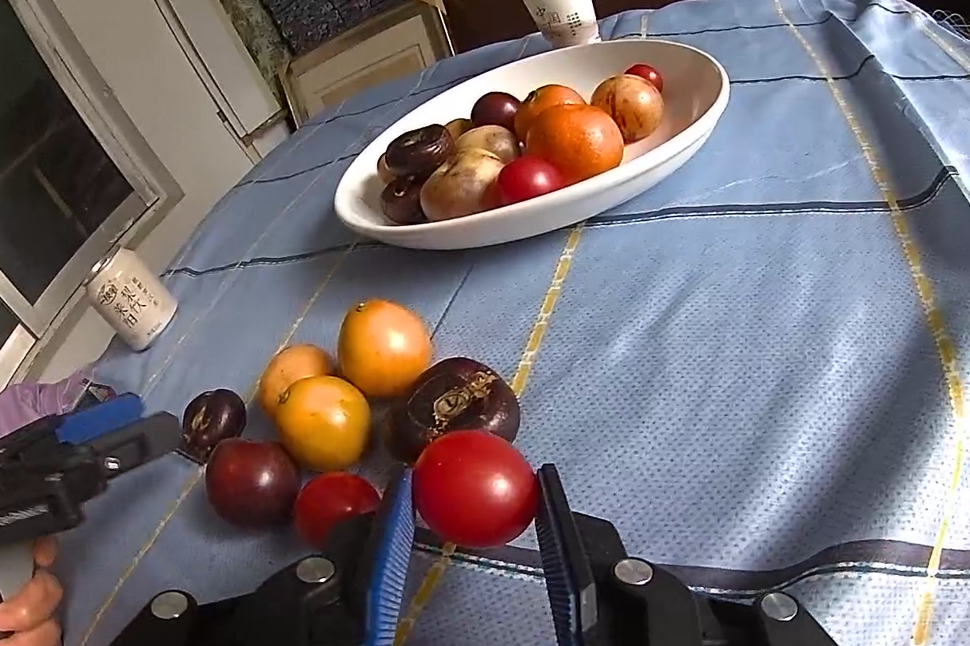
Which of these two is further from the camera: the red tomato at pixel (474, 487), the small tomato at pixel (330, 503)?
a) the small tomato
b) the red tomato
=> a)
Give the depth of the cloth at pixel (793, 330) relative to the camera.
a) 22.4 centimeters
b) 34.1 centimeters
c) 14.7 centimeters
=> c)
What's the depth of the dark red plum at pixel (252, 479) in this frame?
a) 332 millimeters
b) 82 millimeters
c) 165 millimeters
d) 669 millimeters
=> c)
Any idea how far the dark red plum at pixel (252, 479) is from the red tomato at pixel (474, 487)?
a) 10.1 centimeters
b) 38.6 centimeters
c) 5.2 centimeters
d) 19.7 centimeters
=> a)
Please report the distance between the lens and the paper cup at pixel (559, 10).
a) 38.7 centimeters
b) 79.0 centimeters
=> a)
